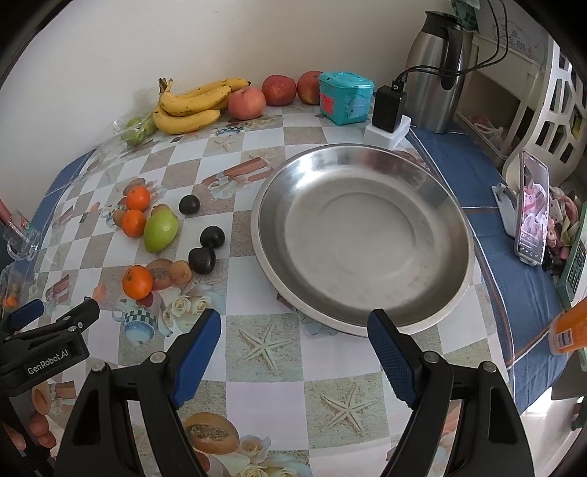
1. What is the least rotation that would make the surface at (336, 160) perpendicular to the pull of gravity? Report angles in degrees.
58
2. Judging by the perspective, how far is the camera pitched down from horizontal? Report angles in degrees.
57
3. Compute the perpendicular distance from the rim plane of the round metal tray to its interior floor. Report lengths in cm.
3.2
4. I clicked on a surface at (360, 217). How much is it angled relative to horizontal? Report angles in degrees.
1
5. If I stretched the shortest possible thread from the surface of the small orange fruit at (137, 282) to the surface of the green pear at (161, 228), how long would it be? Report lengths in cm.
2.6
